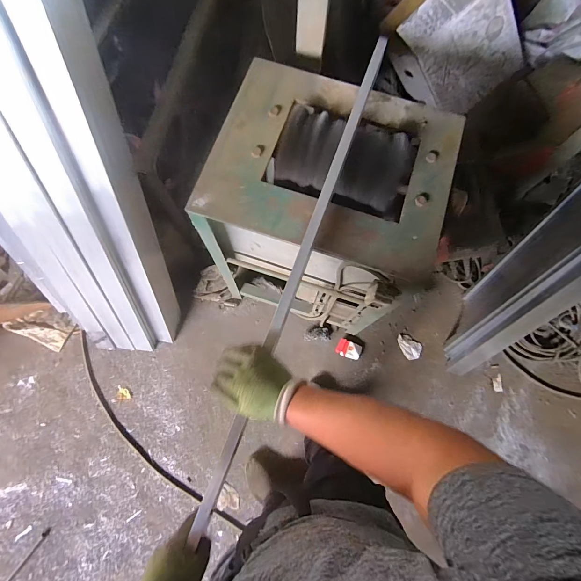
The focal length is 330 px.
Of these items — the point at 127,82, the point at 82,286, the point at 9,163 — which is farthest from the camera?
the point at 127,82

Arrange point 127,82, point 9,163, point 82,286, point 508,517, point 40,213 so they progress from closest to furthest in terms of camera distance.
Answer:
point 508,517 < point 9,163 < point 40,213 < point 82,286 < point 127,82

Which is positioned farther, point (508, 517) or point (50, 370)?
point (50, 370)

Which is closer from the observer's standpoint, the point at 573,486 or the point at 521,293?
the point at 521,293

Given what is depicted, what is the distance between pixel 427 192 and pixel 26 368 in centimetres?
157.7

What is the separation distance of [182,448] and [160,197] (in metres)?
0.95

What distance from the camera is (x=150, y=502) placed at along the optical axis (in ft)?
4.02

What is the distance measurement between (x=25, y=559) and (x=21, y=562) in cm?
1.3

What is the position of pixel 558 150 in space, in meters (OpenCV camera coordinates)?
(1.022, -0.533, 1.243)

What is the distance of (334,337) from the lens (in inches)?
55.69

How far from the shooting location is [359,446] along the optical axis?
431 mm

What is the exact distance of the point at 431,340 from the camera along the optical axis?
1429 millimetres

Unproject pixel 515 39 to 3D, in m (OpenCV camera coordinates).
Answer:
(0.882, -0.984, 1.277)

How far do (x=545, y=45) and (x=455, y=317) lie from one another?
1.23 meters

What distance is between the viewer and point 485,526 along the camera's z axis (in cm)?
25.2

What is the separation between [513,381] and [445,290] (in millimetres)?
476

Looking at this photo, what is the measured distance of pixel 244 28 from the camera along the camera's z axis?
4.292 ft

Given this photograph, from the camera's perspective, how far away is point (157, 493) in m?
1.23

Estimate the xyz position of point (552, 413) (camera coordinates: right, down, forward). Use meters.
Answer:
(1.103, 0.519, 1.370)

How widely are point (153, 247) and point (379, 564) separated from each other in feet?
3.32

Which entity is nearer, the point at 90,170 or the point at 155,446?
the point at 90,170

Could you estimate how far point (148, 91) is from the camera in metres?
1.32

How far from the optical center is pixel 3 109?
25.46 inches
